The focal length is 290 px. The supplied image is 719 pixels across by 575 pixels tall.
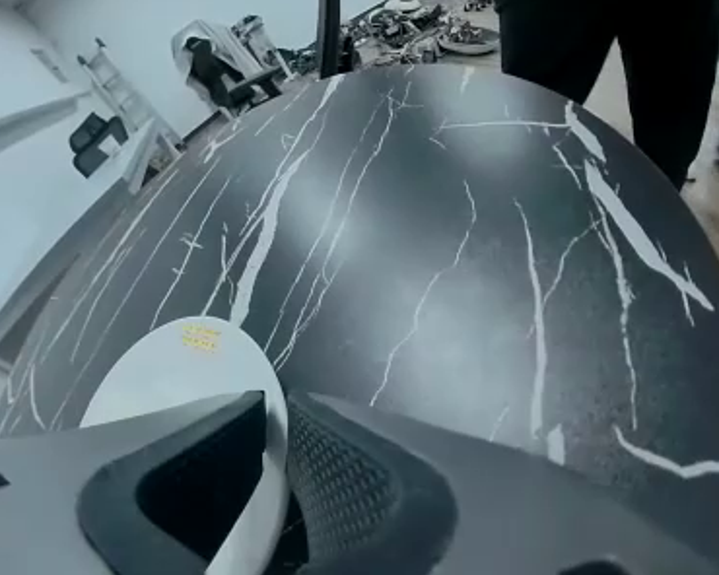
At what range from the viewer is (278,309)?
6.49 inches

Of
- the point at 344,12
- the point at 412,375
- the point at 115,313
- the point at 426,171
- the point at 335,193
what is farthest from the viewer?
the point at 344,12

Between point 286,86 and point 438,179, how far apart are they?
329.5cm

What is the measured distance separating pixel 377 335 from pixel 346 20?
4.79 metres

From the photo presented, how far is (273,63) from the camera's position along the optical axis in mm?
2549

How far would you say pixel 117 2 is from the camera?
1673 millimetres

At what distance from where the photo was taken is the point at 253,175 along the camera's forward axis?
273mm

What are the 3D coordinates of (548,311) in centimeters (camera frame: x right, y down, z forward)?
(7.7, 1.1, 11.6)

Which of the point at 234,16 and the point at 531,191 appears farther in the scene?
the point at 234,16

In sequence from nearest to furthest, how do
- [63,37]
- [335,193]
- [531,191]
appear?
[531,191]
[335,193]
[63,37]

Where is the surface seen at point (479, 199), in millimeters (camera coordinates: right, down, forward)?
(67, -46, 158)

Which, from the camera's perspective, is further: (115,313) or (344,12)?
(344,12)

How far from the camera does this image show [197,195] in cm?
30.5

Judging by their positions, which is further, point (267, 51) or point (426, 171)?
point (267, 51)

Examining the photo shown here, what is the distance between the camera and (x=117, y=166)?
62.8cm

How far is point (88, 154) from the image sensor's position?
1306mm

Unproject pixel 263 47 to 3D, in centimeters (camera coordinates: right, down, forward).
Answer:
(-88.8, -253.8, 235.0)

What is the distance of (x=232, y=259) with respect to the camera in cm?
20.7

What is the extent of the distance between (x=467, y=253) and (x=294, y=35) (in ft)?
14.67

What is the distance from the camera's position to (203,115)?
311.3cm

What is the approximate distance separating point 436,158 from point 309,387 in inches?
6.28

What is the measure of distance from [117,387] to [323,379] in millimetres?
115

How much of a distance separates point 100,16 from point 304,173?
4484mm
